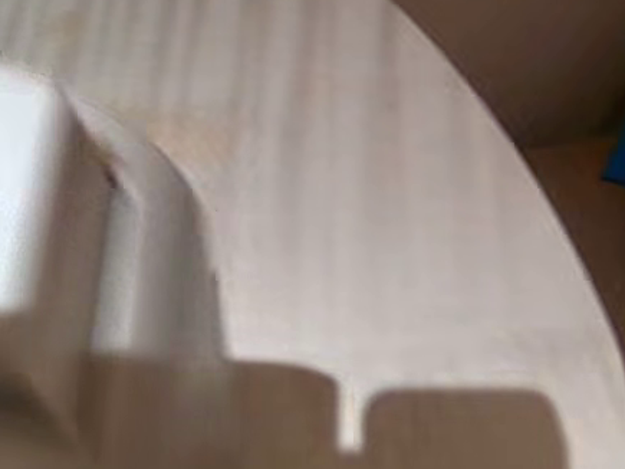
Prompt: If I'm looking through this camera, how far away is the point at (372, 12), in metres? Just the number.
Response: 0.289

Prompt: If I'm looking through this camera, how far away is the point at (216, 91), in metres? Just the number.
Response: 0.275

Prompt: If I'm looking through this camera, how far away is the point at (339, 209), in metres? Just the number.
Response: 0.255

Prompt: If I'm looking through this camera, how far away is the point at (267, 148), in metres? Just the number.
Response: 0.265

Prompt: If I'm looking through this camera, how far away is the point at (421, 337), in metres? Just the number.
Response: 0.235

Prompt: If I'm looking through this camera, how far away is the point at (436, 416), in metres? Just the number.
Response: 0.226

